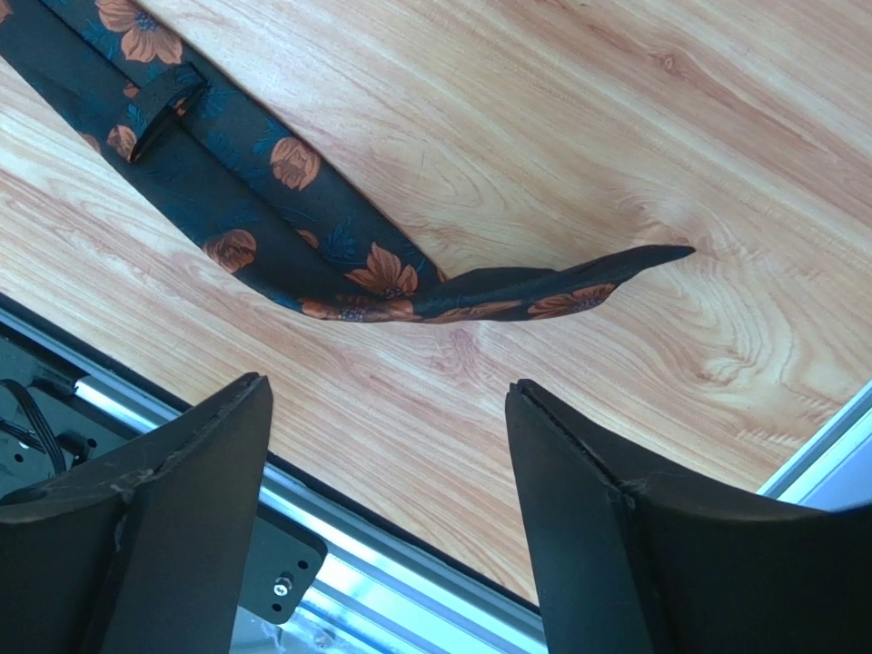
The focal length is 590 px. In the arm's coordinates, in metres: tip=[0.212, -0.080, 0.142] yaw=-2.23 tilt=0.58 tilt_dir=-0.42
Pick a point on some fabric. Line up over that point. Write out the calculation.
Fabric: at (227, 173)
Going straight down, the gripper lands at: (432, 277)
Gap right in the image ≈ -0.096 m
Gap up in the image ≈ 0.046 m
Image right, in the arm's axes = (cos(yaw), sin(yaw)) = (cos(-2.23), sin(-2.23)) = (-0.612, -0.790)
Image up, in the arm's axes = (-sin(yaw), cos(yaw)) = (0.790, -0.612)
Move = gap right · image right + gap up · image up = -0.096 · (-0.612, -0.790) + 0.046 · (0.790, -0.612) = (0.095, 0.048) m
New position = tip + move = (0.212, -0.080) + (0.095, 0.048) = (0.307, -0.032) m
Distance to move = √(0.095² + 0.048²) = 0.106 m
Already lined up (within 0.02 m)? 0.106 ≥ 0.02, so no
